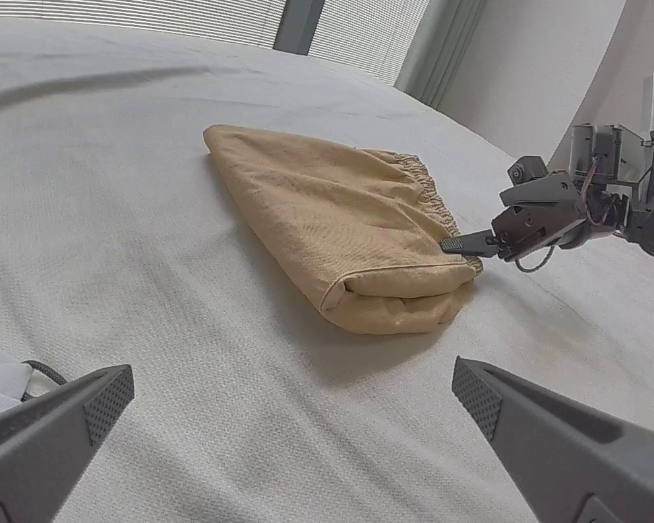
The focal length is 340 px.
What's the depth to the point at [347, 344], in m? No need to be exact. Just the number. 0.24
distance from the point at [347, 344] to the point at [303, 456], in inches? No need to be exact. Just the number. 3
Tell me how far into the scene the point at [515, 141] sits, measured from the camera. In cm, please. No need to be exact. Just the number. 178
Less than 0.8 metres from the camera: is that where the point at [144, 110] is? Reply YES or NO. YES.
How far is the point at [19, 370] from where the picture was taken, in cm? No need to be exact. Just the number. 13
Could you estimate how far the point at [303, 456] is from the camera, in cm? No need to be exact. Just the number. 17
